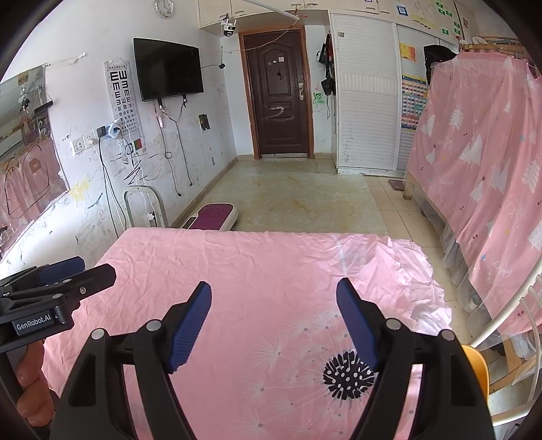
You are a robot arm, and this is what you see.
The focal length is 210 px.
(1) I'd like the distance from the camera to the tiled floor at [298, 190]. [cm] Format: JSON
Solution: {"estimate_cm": 209}
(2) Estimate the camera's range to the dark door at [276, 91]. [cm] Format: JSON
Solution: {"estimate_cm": 242}
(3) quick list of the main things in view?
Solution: There's a covered table with a dark spiky object, black gripper fingers, a wall-mounted screen, a dark door, a curtain, a step platform and a tiled floor.
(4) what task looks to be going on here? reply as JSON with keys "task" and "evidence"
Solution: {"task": "unclear, possibly picking up or placing the dark spiky object", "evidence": "open black gripper fingers over a table with one spiky object on it"}
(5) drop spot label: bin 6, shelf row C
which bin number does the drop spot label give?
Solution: The label gives bin 6.
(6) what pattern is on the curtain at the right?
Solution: small pale shapes scattered on pink
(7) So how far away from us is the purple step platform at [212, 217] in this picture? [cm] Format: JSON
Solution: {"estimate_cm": 159}
